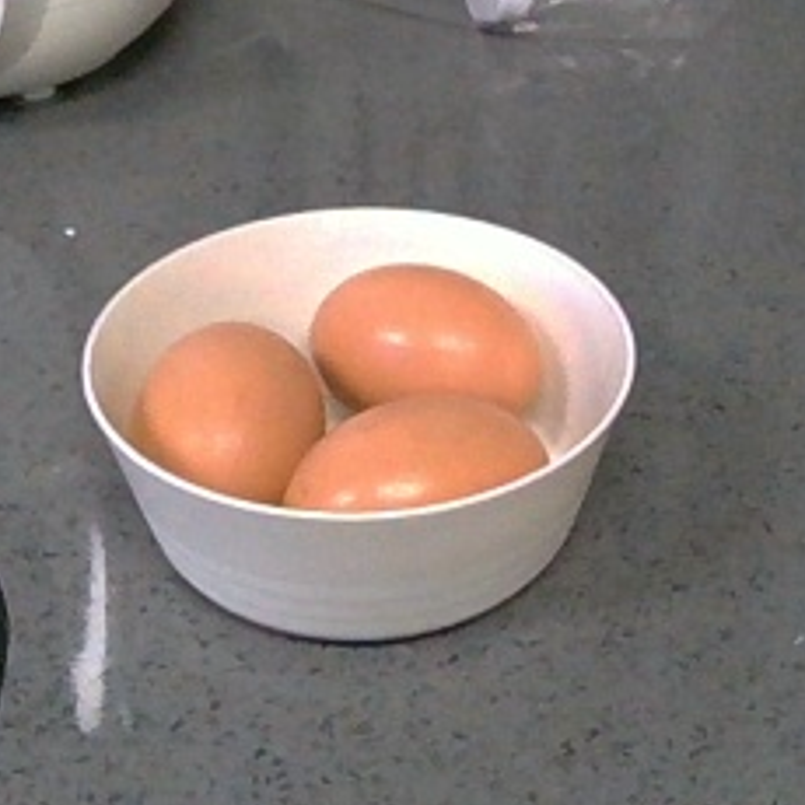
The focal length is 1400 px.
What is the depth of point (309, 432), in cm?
30.0
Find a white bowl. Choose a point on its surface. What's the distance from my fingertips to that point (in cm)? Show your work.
Where the fingertips would meet: at (539, 593), depth ≈ 10.0 cm
White bowl: at (421, 568), depth ≈ 26.6 cm
Ahead = object depth - fingertip depth = 26.6 - 10.0 = 16.6 cm
Right of the fingertips ≈ -0.9 cm
Down from the fingertips ≈ 3.2 cm
Total distance = sqrt(ahead^2 + right^2 + down^2) = sqrt(16.6^2 + (-0.9)^2 + 3.2^2) = 16.9 cm
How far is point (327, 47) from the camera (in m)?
0.583
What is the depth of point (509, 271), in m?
0.338
